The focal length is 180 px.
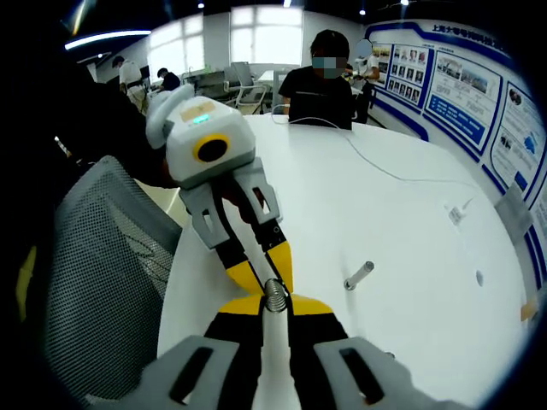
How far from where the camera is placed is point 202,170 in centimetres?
11.5

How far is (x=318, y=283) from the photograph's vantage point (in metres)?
0.208

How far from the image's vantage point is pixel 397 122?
2372 millimetres

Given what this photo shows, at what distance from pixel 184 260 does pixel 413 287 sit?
33.6cm

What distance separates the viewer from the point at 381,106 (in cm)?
274.5

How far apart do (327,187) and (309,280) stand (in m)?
0.188

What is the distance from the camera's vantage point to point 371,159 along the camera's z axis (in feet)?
1.394

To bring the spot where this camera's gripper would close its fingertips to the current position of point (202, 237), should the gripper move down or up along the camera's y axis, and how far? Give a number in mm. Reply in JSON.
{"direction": "up", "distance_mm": 39}

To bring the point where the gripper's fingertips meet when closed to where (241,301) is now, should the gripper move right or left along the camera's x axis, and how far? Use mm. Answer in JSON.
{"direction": "left", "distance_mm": 24}

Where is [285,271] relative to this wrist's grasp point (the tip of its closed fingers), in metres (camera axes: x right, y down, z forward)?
(0.004, -0.010, 0.025)

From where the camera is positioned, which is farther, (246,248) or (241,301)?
(246,248)

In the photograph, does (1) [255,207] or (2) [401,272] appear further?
(2) [401,272]

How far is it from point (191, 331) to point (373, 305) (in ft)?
0.734

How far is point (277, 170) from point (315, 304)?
30.9 cm

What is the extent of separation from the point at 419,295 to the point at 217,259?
0.300 m

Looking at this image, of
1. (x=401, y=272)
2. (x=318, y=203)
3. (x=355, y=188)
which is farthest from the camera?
(x=355, y=188)

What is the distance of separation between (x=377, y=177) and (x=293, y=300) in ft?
1.226

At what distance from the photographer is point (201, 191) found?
5.72 inches

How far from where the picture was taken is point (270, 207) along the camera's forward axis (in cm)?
15.8

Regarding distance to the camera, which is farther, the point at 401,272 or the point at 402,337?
the point at 401,272

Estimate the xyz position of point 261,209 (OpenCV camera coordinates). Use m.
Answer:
(-0.013, -0.001, 0.155)

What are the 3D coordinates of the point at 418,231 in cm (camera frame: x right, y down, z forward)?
(26.9, 4.0, 26.3)

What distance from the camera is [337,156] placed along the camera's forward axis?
0.417 metres

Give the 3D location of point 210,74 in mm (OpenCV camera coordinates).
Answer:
(-1535, -3177, 3101)

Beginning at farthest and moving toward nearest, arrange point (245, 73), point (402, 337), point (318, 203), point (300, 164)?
point (245, 73), point (300, 164), point (318, 203), point (402, 337)

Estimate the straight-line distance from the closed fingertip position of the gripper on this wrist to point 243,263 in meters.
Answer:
0.042

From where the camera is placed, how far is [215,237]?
14.5 cm
